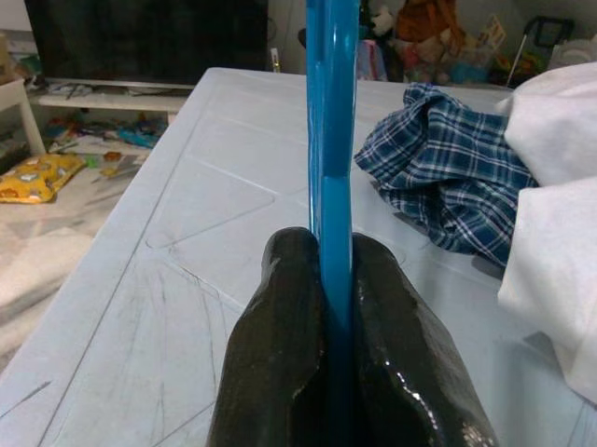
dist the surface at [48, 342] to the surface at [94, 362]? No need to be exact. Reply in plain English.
Between the surface at [48, 342] and the surface at [94, 362], the distance is 3 cm.
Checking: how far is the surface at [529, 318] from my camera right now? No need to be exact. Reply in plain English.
The camera is separated from the surface at [529, 318] by 19 cm.
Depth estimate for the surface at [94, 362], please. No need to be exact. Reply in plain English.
The z-distance from the camera to the surface at [94, 362] is 17 cm.
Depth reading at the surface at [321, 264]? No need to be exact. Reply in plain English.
The camera sees the surface at [321, 264] at a depth of 7 cm.
